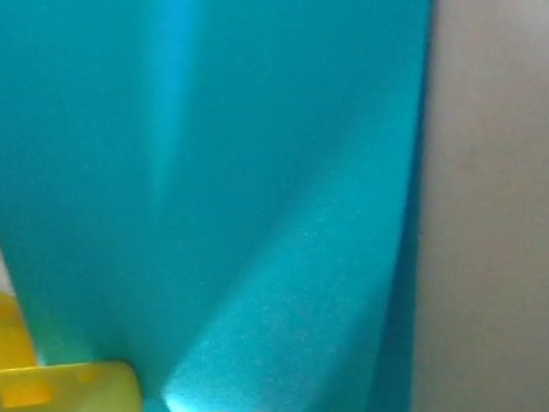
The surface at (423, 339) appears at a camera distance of 8.0 cm.
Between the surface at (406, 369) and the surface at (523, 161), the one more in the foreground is the surface at (523, 161).
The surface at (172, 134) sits 9.2 cm from the camera.
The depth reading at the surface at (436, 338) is 7.8 cm.
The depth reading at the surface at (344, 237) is 8.0 cm.
